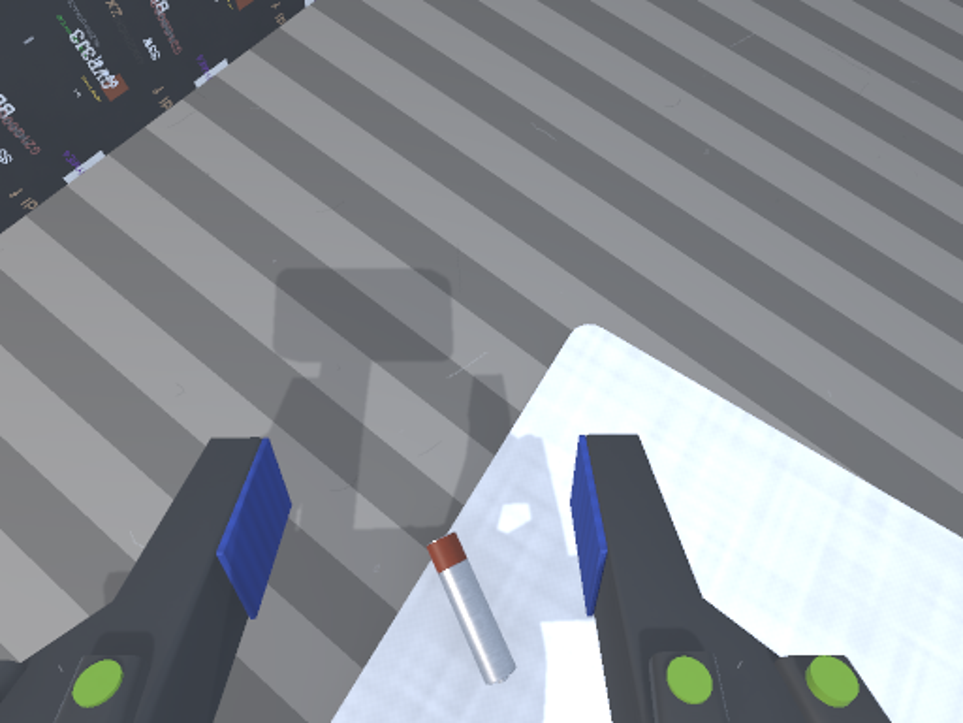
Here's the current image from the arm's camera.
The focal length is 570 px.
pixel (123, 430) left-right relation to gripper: Left
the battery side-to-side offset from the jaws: 6 millimetres to the right
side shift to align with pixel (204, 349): 91 millimetres to the left
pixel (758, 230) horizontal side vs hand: Right
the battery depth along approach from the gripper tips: 24 millimetres
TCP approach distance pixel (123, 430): 74 millimetres
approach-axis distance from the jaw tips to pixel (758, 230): 162 millimetres
